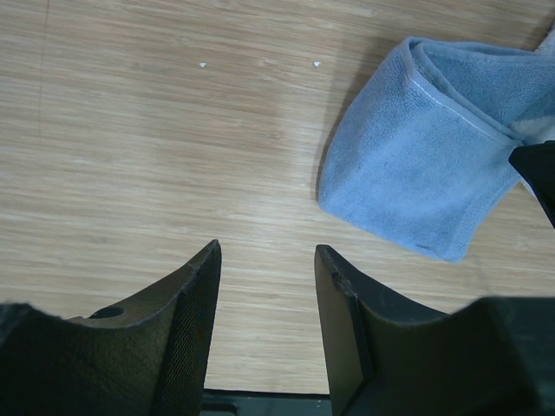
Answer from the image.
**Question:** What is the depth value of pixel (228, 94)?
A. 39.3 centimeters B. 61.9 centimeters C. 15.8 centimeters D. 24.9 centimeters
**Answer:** D.

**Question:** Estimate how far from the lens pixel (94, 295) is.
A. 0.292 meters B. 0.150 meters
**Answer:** A.

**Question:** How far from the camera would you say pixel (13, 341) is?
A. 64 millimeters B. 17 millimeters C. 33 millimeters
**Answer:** C.

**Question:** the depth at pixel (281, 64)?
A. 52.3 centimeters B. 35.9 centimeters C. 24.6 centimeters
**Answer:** C.

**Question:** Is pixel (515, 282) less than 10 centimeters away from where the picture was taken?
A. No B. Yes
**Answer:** A.

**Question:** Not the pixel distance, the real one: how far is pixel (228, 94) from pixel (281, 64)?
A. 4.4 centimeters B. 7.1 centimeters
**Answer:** A.

